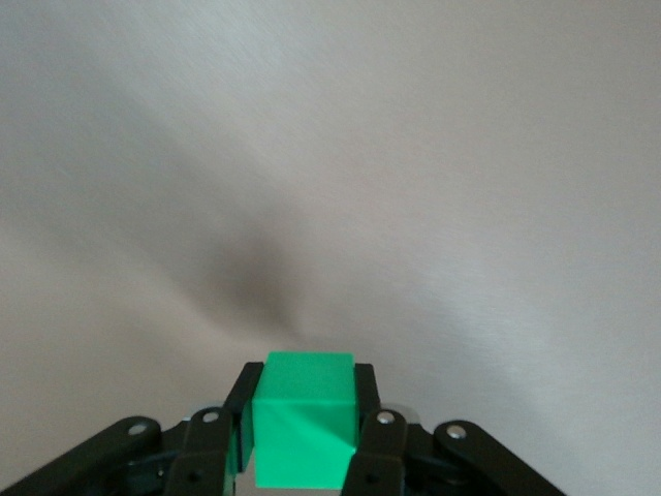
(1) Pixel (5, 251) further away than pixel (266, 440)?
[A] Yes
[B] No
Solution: A
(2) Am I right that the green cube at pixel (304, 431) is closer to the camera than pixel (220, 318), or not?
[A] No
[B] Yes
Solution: B
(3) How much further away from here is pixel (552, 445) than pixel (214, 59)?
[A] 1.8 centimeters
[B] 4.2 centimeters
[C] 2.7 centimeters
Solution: B
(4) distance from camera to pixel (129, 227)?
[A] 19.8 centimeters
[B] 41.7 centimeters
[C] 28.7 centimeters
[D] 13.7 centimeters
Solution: A
